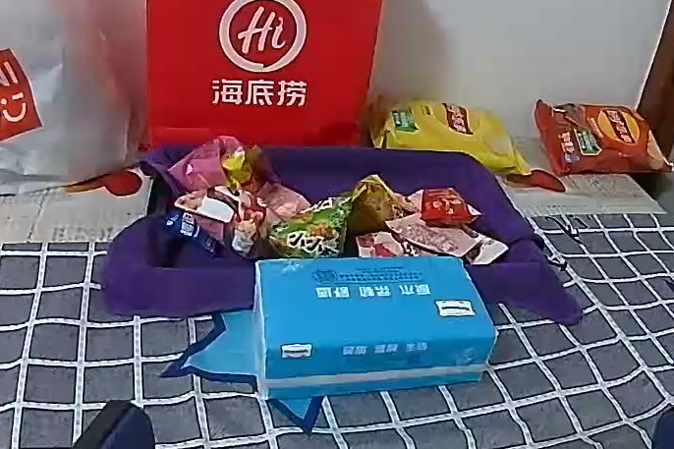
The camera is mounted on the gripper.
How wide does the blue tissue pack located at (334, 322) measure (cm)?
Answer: 9.3 cm
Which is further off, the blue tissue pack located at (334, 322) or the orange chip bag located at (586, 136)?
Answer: the orange chip bag
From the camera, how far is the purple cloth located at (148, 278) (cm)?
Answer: 41.6 cm
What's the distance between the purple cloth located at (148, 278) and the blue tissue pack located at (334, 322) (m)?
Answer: 0.149 m
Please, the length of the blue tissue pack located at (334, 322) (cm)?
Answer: 15.8 cm
